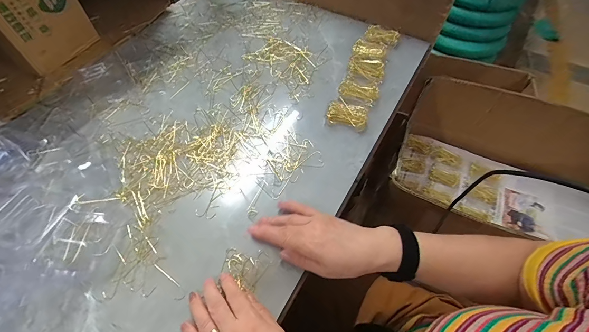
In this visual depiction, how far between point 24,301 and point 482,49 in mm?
1977

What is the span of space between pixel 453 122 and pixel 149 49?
0.761 metres

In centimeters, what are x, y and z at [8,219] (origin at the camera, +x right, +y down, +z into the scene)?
(-37.9, 7.1, 39.2)

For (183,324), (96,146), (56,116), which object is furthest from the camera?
(56,116)

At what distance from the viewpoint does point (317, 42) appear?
2.269ft

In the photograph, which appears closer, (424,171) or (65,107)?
(65,107)

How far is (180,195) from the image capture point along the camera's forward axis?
438 millimetres

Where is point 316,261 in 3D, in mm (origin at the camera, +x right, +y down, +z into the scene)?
(26, 113, 350)

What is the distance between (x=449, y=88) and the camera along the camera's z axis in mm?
704

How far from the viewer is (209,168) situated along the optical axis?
46.5 centimetres

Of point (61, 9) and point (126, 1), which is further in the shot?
point (126, 1)

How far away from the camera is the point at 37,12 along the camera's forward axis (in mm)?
537

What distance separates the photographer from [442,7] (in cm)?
65.9

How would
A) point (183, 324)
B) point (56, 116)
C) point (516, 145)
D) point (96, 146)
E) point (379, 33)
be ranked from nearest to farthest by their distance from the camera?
1. point (183, 324)
2. point (96, 146)
3. point (56, 116)
4. point (379, 33)
5. point (516, 145)

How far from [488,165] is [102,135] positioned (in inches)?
36.01

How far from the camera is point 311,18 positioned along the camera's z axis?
2.417ft

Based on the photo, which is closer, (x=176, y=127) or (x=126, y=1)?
(x=176, y=127)

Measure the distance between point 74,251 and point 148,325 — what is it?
5.63 inches

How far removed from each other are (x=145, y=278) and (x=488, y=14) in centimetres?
187.3

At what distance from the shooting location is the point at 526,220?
0.710 meters

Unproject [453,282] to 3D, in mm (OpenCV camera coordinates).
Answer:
(196, 143, 365)

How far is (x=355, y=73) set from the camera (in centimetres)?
59.4

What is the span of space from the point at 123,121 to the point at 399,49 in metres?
0.576
